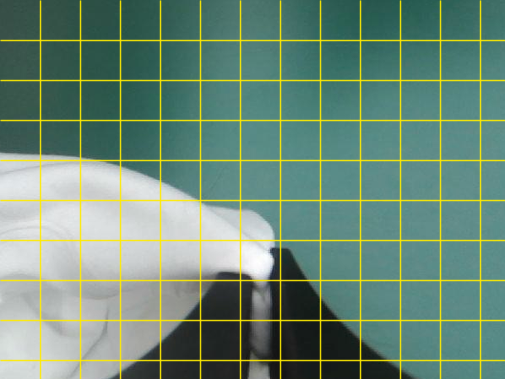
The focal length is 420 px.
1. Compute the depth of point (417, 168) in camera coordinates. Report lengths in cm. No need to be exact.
28
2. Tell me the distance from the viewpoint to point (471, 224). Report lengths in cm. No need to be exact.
27
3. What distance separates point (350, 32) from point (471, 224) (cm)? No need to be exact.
16
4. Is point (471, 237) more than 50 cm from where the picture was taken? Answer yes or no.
No.
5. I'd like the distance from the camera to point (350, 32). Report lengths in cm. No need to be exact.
31
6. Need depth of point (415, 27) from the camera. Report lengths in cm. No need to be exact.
31
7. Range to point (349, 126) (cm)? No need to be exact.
29
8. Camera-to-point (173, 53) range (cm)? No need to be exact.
30
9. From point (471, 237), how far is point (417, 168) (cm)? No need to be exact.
5
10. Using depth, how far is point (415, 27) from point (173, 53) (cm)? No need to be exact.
18
